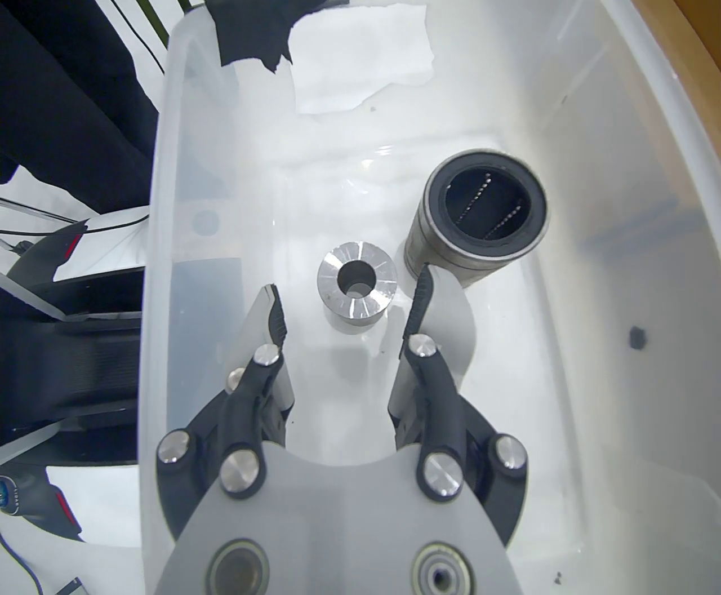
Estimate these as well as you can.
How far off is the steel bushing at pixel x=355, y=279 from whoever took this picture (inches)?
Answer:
Roughly 5.8 inches.
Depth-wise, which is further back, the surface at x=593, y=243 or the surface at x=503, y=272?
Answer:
The surface at x=503, y=272.
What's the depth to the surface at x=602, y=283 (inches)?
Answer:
Roughly 4.9 inches.
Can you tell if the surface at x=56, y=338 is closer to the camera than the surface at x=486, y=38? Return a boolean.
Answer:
False
